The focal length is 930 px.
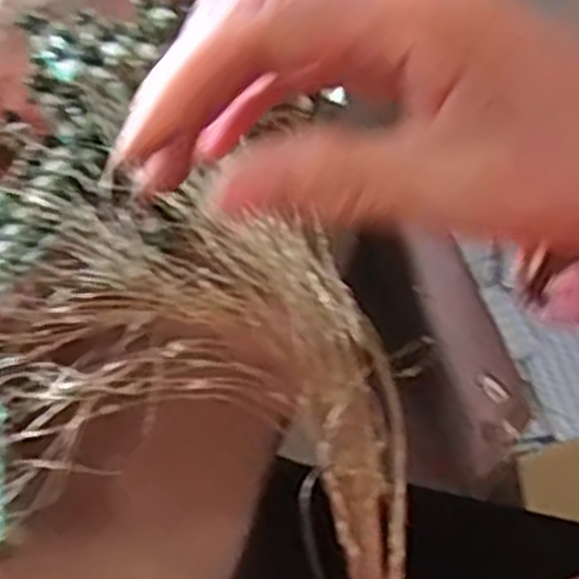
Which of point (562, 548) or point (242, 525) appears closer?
point (242, 525)

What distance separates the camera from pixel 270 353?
35.7cm

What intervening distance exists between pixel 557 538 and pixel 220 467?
26.6cm

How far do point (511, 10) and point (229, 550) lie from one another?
0.216m

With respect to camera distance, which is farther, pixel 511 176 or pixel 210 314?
pixel 210 314

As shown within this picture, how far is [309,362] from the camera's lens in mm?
364

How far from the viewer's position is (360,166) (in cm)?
20.0

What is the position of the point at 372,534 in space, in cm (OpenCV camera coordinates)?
(3.3, 9.7, 37.5)

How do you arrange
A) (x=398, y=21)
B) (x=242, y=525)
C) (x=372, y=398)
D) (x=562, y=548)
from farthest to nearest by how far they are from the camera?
(x=562, y=548) → (x=372, y=398) → (x=242, y=525) → (x=398, y=21)

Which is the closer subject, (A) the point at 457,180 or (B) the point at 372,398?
(A) the point at 457,180

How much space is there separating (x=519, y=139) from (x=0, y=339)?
217 mm

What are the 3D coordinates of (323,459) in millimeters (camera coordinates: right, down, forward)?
(13, 65, 358)

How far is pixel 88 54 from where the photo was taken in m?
0.354

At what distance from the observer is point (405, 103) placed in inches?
7.79

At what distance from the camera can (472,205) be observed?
0.677ft

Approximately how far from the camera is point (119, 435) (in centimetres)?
36.0

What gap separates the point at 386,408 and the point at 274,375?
0.053m

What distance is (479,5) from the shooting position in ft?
0.651

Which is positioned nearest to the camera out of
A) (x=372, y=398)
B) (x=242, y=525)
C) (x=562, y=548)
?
(x=242, y=525)

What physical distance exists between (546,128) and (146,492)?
215mm

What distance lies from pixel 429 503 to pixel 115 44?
334 mm

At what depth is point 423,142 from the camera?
20.1 cm

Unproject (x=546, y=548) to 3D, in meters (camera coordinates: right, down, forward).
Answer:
(0.146, 0.148, 0.547)
